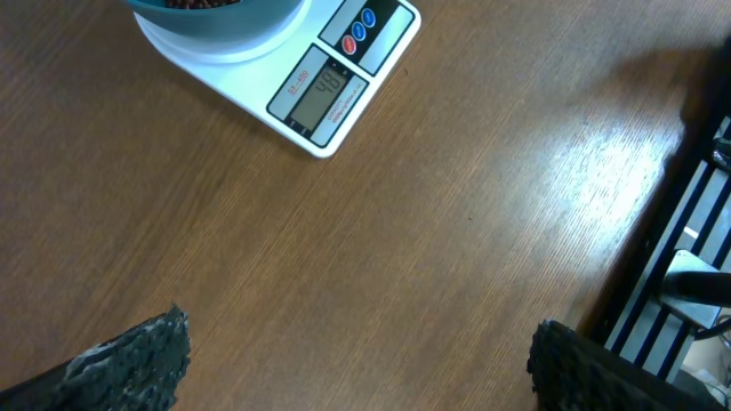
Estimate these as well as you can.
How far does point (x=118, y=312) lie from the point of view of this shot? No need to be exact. around 29 centimetres
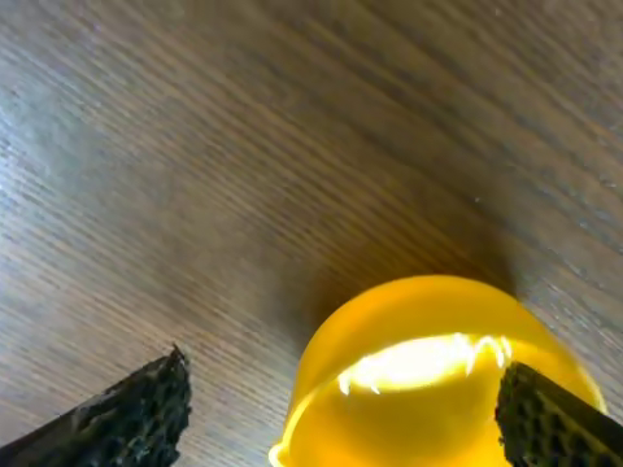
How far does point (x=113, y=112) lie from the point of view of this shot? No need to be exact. around 10 centimetres
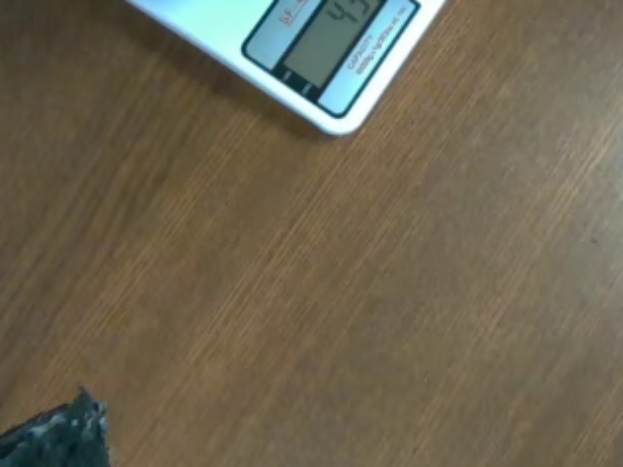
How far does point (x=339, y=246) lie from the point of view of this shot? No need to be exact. around 31 centimetres
